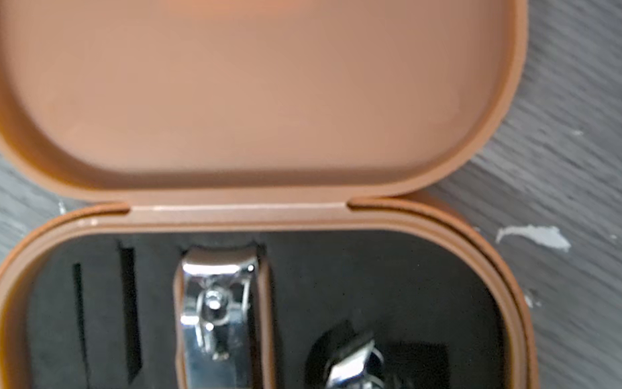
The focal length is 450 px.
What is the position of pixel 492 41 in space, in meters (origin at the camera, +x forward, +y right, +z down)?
(0.085, 0.037, -0.029)

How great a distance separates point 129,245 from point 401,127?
0.06 metres

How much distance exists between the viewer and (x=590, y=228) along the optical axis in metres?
0.09

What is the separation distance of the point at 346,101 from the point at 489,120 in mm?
29

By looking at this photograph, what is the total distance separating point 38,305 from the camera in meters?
0.10

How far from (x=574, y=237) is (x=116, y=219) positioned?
94mm

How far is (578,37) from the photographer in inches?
3.33

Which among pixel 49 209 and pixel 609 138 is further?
pixel 49 209

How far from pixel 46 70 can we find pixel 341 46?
0.06m

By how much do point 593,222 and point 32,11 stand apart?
127 mm

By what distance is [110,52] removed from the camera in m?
0.10

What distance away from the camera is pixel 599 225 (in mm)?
92

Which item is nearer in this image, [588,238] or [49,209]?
[588,238]

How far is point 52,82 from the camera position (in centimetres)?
10.2

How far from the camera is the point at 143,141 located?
0.327 feet

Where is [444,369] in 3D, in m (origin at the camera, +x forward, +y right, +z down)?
(0.088, 0.026, 0.031)

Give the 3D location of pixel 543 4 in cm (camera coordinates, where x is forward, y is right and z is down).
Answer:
(8.4, 4.8, -3.6)

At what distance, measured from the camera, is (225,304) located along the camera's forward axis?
8.9 centimetres

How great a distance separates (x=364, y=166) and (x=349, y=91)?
1.5cm

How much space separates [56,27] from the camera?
0.10 meters
